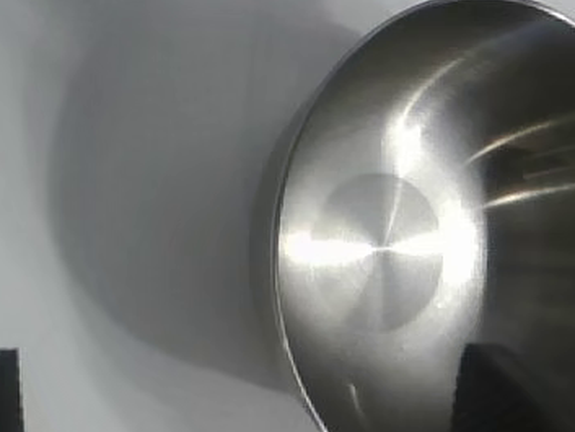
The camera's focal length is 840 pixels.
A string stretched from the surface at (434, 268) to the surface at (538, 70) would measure 4.1 inches.
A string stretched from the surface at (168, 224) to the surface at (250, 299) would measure 2.1 inches.
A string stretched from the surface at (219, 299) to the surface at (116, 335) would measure 2.0 inches.
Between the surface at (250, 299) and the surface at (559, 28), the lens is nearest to the surface at (559, 28).
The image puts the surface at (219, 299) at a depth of 15.1 inches.
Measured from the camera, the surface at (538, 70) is 14.2 inches away.
